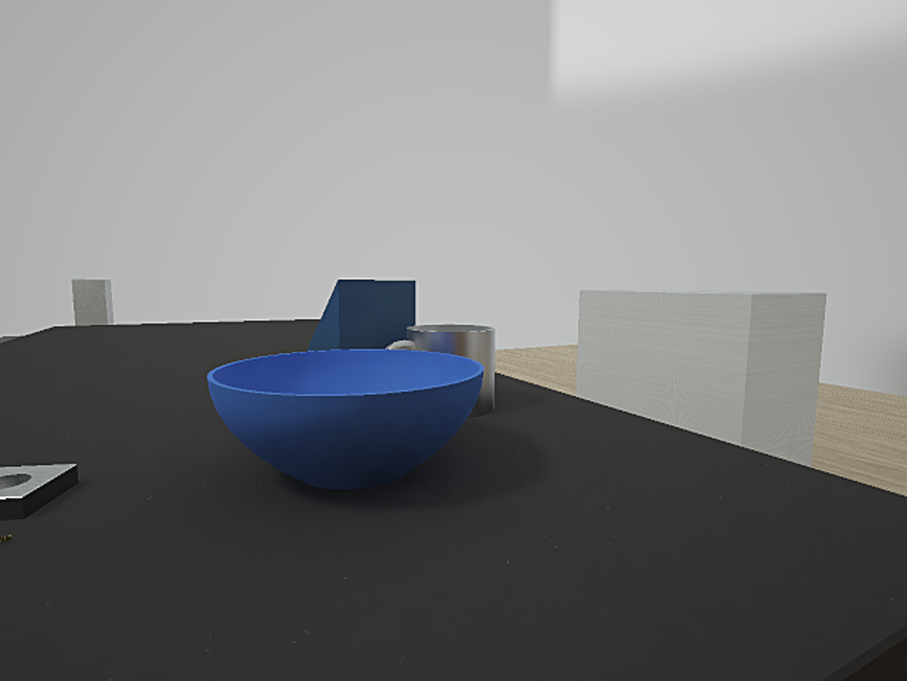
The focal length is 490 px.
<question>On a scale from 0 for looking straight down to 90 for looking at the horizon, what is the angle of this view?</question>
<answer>83 deg</answer>
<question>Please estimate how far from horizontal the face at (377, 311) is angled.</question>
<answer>90 deg</answer>
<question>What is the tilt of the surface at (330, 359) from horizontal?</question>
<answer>81 deg</answer>
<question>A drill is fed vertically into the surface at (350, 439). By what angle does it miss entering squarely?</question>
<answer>63 deg</answer>
